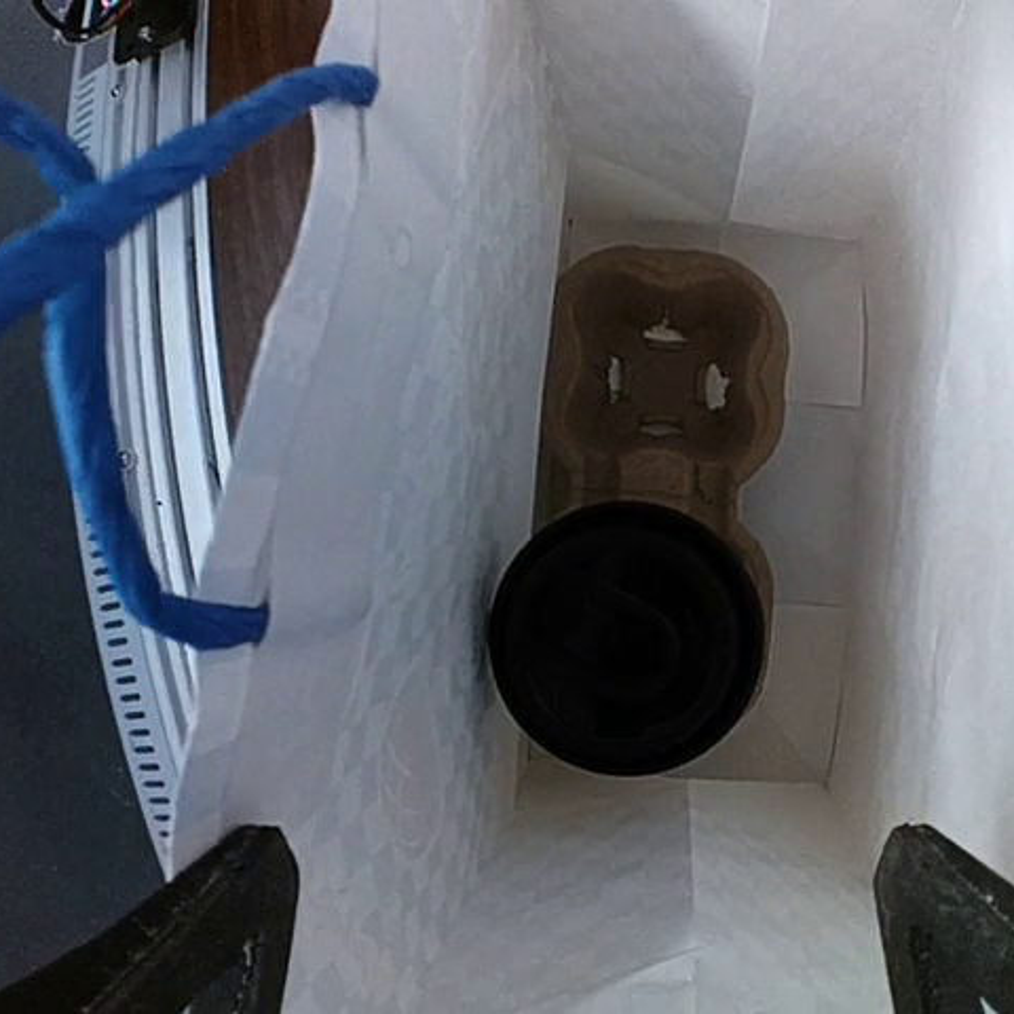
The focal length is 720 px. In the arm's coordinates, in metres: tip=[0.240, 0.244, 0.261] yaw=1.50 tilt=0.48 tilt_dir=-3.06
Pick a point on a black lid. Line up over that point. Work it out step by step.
Black lid: pixel (628, 624)
Spot straight below the gripper: (616, 702)
Offset right in the picture ≈ 0.004 m
Offset up in the picture ≈ 0.025 m
Picture right, in the arm's axes = (cos(yaw), sin(yaw)) = (cos(1.50), sin(1.50)) = (0.071, 0.997)
Picture up, in the arm's axes = (-sin(yaw), cos(yaw)) = (-0.997, 0.071)
Move = offset right * picture right + offset up * picture up = 0.004 * (0.071, 0.997) + 0.025 * (-0.997, 0.071) = (-0.025, 0.006) m
Target = tip + move = (0.240, 0.244) + (-0.025, 0.006) = (0.215, 0.250) m
Distance to move = sqrt((-0.025)^2 + 0.006^2) = 0.026 m
Lined up before the move (within 0.02 m)? 0.026 >= 0.02, so no
